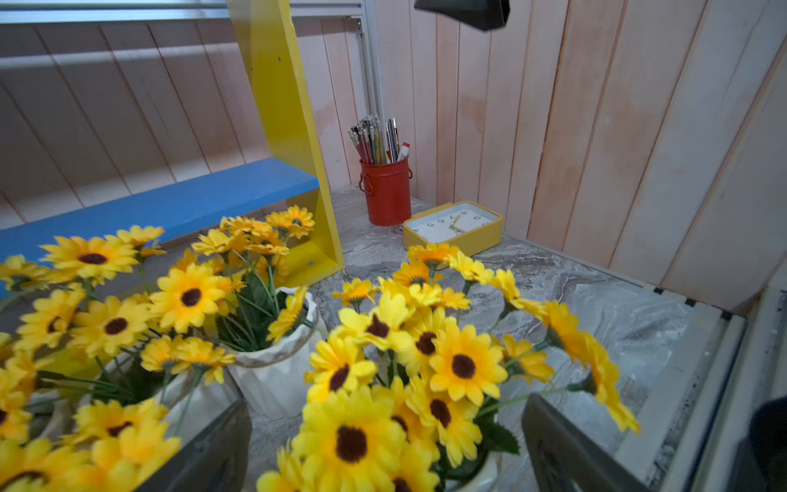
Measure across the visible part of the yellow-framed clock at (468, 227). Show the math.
Physical size ≈ 15.1 cm
Opposite edges: (407, 220), (502, 232)
Size in pixels = √((502 − 407)² + (232 − 220)²) = 96 px
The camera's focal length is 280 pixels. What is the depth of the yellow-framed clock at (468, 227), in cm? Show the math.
Distance from the camera = focal length × physical size / size in pixels = 280 × 15.1 / 96 = 44.0 cm
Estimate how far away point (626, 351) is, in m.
0.270
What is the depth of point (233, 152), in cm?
60.0
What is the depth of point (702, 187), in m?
0.332
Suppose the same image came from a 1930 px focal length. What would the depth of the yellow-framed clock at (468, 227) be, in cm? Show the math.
Distance from the camera = focal length × physical size / size in pixels = 1930 × 15.1 / 96 = 303.6 cm
